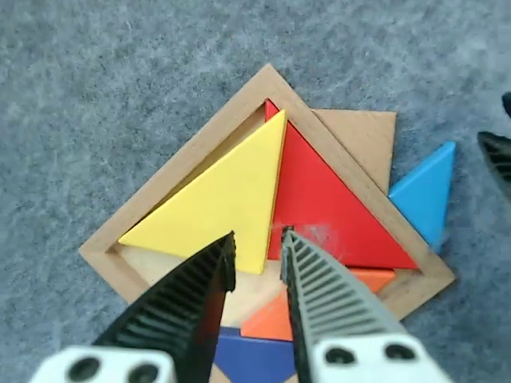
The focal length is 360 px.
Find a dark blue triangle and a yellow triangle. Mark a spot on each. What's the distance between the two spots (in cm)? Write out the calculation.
Dark blue triangle: at (247, 359), depth ≈ 17.0 cm
Yellow triangle: at (231, 197), depth ≈ 15.4 cm
Gap across the image ≈ 7.7 cm
Depth gap = 17.0 - 15.4 = 1.6 cm
Total distance = √(gap across the image² + depth gap²) = √(7.7² + 1.6²) = 7.9 cm
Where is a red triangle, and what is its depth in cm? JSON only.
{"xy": [314, 203], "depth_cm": 15.2}
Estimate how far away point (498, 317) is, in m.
0.165
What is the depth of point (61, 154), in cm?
16.7
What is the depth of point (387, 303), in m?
0.159
